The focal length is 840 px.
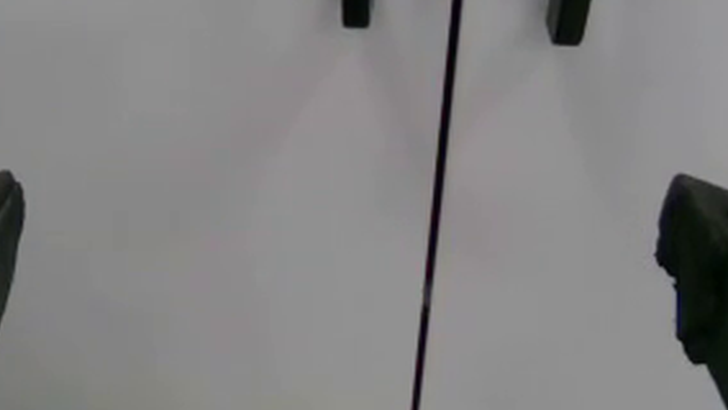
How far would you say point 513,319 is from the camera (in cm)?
42.3

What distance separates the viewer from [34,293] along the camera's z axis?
44.5cm

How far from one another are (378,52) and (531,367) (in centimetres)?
19.8

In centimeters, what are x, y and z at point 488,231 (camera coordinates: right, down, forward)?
(5.5, 1.2, 38.8)

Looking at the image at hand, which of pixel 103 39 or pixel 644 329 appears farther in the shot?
pixel 644 329

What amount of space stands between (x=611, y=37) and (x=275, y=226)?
16.9 cm

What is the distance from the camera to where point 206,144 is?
1.217ft

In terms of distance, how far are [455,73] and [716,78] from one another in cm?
9.8

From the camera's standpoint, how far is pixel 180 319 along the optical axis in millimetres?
445

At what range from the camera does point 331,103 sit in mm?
352

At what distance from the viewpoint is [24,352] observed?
479 mm

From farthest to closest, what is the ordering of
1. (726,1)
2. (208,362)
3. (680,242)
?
(208,362) > (726,1) > (680,242)

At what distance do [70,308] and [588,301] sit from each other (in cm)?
27.1

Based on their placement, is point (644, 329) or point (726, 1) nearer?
point (726, 1)

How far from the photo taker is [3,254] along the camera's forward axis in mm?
109

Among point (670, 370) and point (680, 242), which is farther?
point (670, 370)

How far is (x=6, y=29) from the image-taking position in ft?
1.125

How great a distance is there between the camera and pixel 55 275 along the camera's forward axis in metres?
0.434

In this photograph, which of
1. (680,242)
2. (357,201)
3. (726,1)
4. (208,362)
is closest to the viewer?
(680,242)

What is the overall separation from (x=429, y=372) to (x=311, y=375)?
6.5cm

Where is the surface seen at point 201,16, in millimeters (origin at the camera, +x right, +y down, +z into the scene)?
(-65, -75, 331)

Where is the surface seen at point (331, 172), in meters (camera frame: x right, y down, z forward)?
(-0.015, -0.014, 0.374)

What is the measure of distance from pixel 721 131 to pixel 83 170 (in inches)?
10.89
